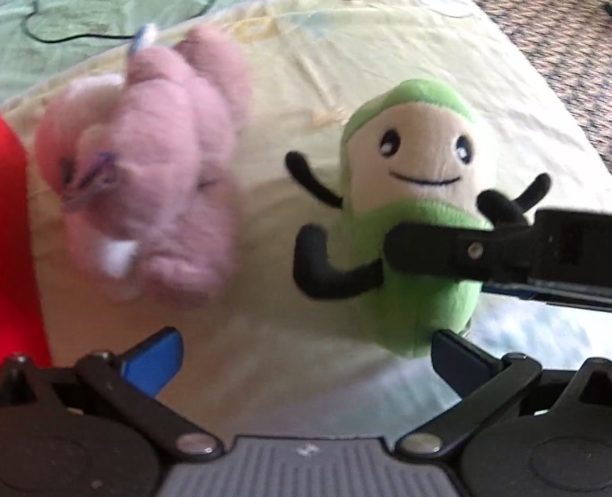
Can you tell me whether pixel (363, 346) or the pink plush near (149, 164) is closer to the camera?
pink plush near (149, 164)
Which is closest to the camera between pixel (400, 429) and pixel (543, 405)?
pixel (543, 405)
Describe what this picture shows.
A pink plush toy and a green plush toy with a smiling face lie on a pale cloth, with black gripper parts in the foreground and something red at the left edge.
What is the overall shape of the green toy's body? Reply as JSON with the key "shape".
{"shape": "rounded oblong"}
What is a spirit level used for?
A spirit level is used to check whether a surface is perfectly horizontal or vertical.
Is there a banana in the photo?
No, there is no banana in the photo.
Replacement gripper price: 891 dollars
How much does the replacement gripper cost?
The replacement gripper costs 891 dollars.
